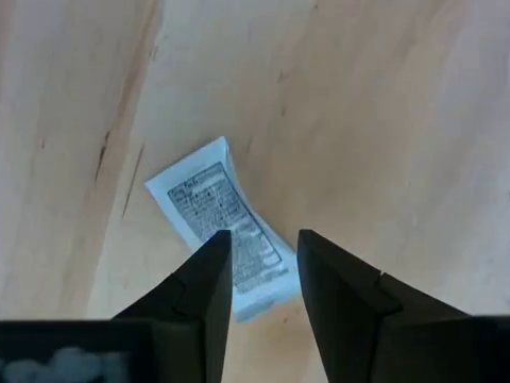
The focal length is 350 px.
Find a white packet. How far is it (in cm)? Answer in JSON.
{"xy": [194, 189], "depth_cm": 11.9}
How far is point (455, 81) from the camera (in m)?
0.111
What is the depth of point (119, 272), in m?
0.130
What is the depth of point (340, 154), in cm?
11.8
